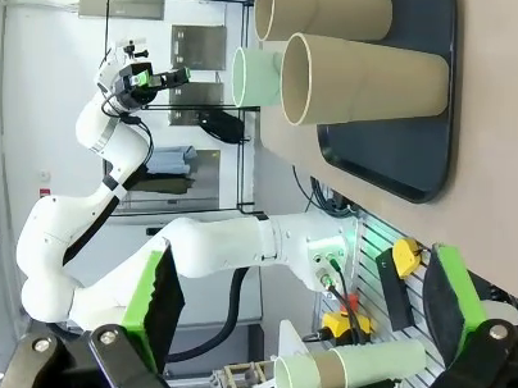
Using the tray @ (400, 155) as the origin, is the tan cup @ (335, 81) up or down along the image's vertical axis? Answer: up
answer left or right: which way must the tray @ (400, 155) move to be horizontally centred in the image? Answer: left
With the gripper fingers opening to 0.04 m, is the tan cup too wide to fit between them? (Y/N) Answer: Y
